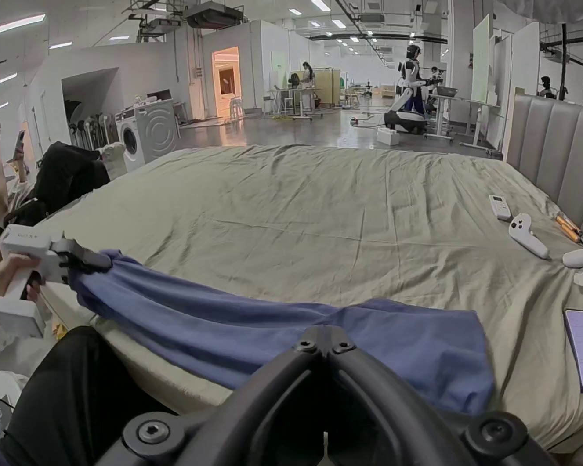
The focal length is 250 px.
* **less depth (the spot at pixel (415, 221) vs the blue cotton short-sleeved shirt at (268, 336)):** the blue cotton short-sleeved shirt at (268, 336)
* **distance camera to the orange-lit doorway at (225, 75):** 674.6 cm
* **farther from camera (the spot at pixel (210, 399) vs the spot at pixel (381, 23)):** the spot at pixel (381, 23)
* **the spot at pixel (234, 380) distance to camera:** 27.1 cm
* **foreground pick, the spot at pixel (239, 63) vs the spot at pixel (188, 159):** the spot at pixel (188, 159)
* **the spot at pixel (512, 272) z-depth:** 33.9 cm
